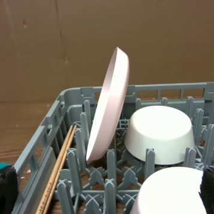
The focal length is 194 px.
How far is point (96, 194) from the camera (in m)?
0.283
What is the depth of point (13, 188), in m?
0.092
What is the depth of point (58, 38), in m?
0.556
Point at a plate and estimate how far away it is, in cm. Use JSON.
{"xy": [110, 101], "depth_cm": 22.6}
